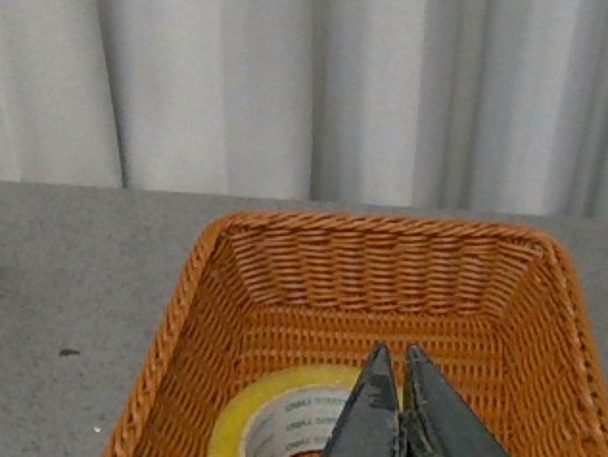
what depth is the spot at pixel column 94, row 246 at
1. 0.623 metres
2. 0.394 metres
1
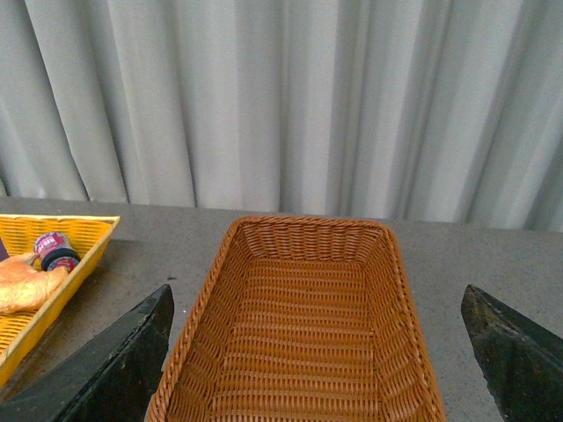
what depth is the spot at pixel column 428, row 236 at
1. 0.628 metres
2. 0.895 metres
1
